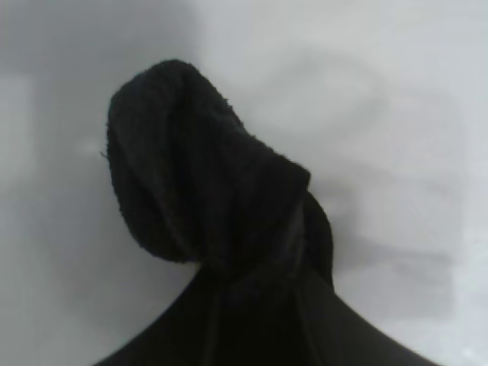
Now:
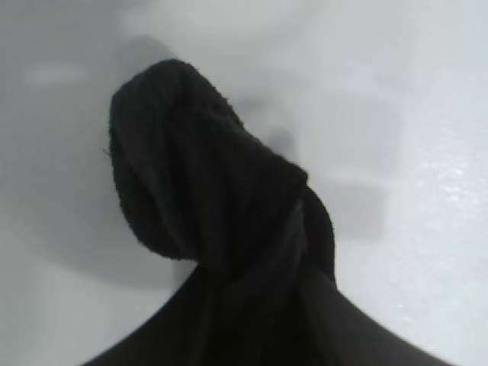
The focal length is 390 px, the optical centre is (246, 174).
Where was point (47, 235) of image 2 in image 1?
out of view
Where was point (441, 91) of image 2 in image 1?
out of view
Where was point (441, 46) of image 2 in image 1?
out of view
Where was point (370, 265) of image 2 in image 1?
out of view
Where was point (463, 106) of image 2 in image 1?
out of view
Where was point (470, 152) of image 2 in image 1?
out of view
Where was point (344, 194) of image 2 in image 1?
out of view
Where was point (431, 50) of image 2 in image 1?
out of view
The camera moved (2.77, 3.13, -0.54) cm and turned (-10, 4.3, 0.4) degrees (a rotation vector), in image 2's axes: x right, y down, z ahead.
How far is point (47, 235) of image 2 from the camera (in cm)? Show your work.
Same point in image 1: out of view, so can't triangulate
Estimated depth ≈ 14.9 cm
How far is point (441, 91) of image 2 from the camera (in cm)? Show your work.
Same point in image 1: out of view, so can't triangulate
Estimated depth ≈ 13.6 cm
